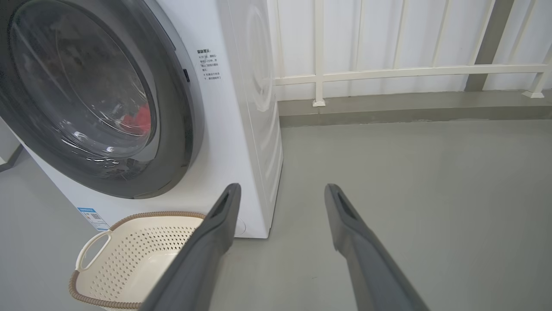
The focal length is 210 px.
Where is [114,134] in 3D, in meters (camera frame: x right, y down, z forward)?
(-0.406, -0.050, 0.517)

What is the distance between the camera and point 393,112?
1.033 meters

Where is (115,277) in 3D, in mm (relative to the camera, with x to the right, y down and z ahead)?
(-401, 304, 505)

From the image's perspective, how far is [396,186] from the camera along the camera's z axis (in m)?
0.692

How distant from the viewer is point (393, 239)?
0.538 meters

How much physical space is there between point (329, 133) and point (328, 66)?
1.263 feet

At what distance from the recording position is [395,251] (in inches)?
20.07

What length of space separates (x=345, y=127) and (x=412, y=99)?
0.402 metres

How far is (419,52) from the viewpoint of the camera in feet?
3.425

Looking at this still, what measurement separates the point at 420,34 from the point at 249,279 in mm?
1266

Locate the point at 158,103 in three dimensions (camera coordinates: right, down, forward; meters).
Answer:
(-0.189, -0.083, 0.333)

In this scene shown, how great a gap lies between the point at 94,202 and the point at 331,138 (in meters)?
0.907

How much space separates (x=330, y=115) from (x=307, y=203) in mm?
580

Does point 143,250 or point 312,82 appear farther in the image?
point 312,82

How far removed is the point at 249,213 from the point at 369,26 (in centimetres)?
104.8

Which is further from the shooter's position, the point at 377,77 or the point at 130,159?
the point at 377,77

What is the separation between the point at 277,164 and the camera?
0.732 m

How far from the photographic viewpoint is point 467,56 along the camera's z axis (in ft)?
3.342

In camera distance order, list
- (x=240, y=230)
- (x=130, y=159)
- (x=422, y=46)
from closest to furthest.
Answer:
(x=130, y=159) < (x=240, y=230) < (x=422, y=46)

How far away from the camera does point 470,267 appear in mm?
450

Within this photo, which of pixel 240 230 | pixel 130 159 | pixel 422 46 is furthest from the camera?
pixel 422 46

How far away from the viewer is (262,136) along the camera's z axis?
1.714 ft

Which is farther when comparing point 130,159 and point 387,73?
point 387,73
